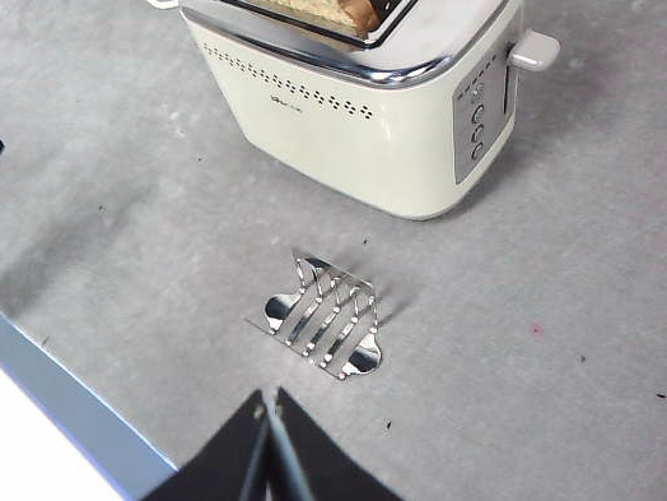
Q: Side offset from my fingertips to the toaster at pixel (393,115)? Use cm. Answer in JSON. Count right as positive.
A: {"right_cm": 8.1}
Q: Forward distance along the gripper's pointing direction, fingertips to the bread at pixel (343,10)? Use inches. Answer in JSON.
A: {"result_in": 12.0}
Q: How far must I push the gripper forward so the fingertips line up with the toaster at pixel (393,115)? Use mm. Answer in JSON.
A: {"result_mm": 288}
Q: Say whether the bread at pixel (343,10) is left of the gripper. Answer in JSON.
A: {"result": false}
